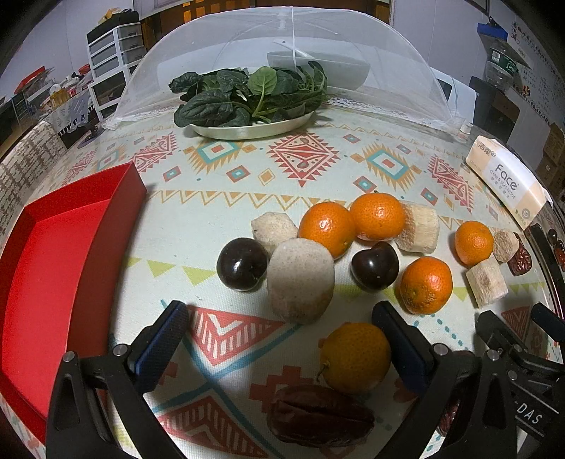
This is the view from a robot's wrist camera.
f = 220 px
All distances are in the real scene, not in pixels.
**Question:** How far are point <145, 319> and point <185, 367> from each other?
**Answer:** 1.6 inches.

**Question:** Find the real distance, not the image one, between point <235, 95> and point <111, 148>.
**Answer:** 9.0 inches.

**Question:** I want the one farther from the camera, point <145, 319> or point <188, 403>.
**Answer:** Point <145, 319>.

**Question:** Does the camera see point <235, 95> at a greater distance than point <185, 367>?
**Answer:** Yes.

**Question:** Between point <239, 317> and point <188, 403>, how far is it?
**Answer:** 2.3 inches.

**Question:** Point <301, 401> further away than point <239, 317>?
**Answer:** No.

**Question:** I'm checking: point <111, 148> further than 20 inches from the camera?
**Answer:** No.

